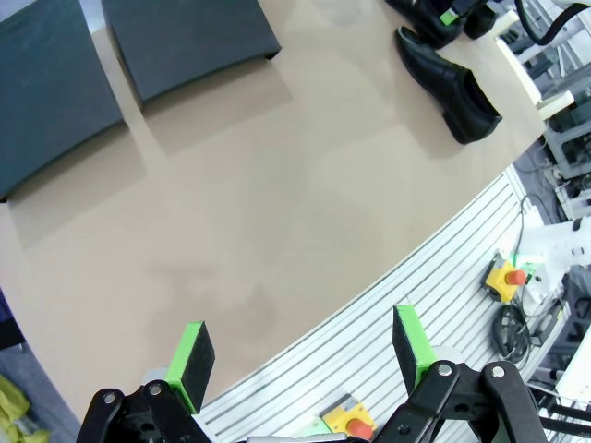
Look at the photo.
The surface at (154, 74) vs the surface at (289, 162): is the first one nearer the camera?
Yes
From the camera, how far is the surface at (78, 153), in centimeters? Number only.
39.8
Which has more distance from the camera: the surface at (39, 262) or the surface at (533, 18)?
surface at (533, 18)
